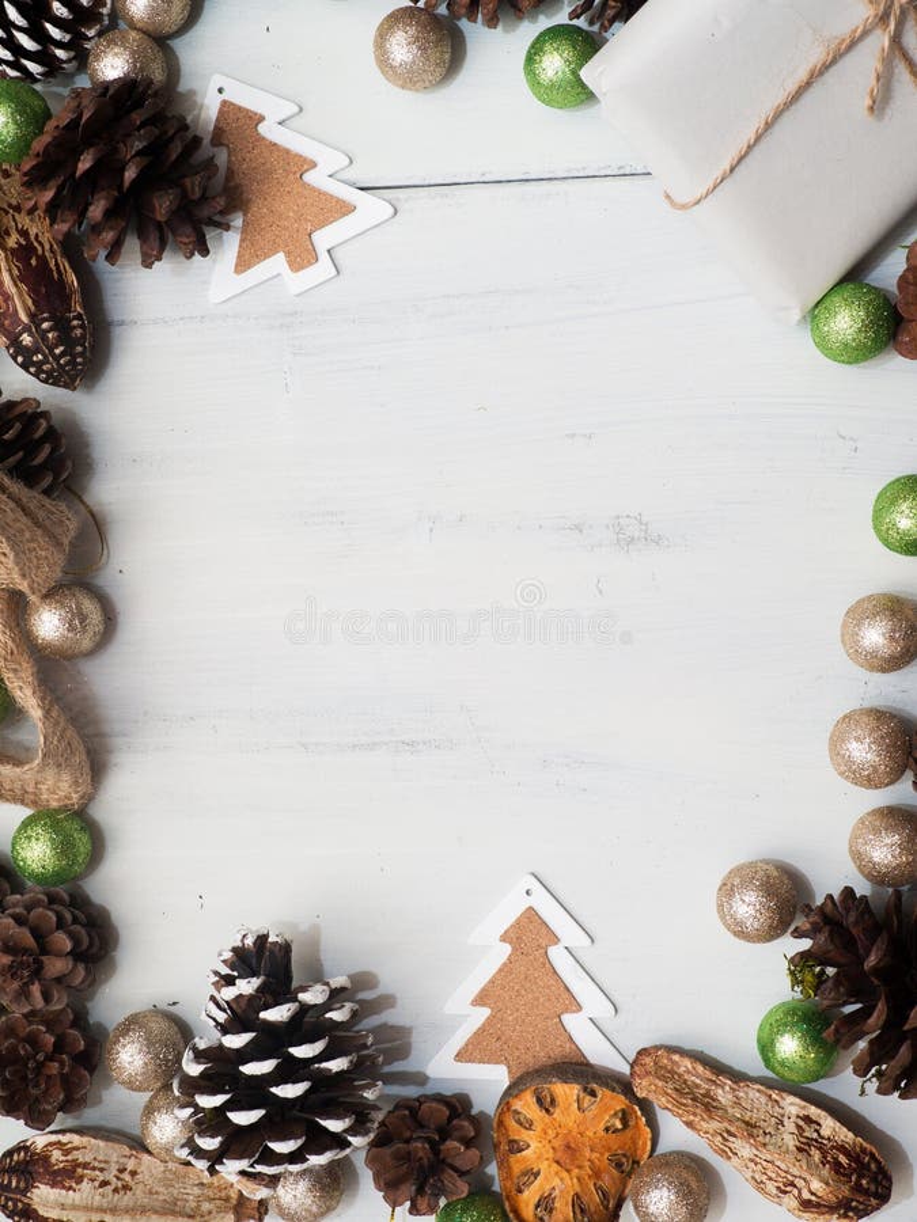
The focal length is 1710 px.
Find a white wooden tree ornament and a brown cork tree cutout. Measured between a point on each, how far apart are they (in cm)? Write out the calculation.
White wooden tree ornament: at (277, 193), depth ~ 54.0 cm
Brown cork tree cutout: at (271, 193), depth ~ 54.0 cm
Difference in the image plane ~ 0.2 cm
Depth difference = 54.0 - 54.0 = 0.0 cm
Straight-line distance = sqrt(difference in the image plane**2 + depth difference**2) = sqrt(0.2**2 + 0.0**2) = 0.2 cm
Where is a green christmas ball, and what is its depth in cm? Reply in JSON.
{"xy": [796, 1042], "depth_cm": 51.6}
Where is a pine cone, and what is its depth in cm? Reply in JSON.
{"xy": [276, 1070], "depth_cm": 51.9}
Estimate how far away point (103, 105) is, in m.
0.509
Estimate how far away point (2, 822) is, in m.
0.569
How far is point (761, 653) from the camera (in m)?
0.531
